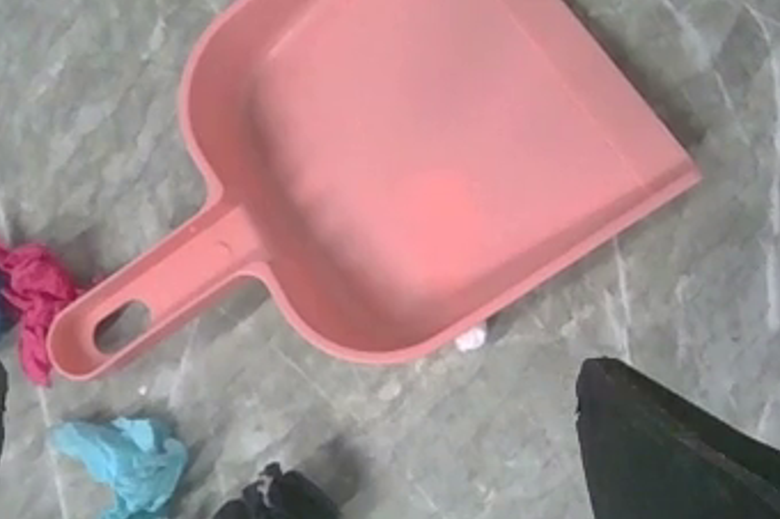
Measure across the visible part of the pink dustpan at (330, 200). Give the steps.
Real span ≈ 17.1 cm
Endpoints: (162, 337), (567, 9)
Span in the image = √((567 − 162)² + (337 − 9)²) = 521 px
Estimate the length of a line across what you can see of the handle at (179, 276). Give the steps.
Real span ≈ 8.3 cm
Endpoints: (54, 366), (251, 225)
Span in the image = √((251 − 54)² + (366 − 225)²) = 242 px
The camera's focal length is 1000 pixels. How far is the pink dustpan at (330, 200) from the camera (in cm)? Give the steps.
Depth = focal length × real span / span in the image = 1000 × 17.1 / 521 = 32.8 cm
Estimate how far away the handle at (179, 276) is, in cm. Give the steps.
Depth = focal length × real span / span in the image = 1000 × 8.3 / 242 = 34.3 cm
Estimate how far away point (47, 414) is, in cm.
40.5
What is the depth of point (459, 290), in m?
0.331
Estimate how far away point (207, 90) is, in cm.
34.8
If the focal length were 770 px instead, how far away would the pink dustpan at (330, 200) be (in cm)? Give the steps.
Depth = focal length × real span / span in the image = 770 × 17.1 / 521 = 25.3 cm
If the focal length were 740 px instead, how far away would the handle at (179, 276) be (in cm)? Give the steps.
Depth = focal length × real span / span in the image = 740 × 8.3 / 242 = 25.4 cm
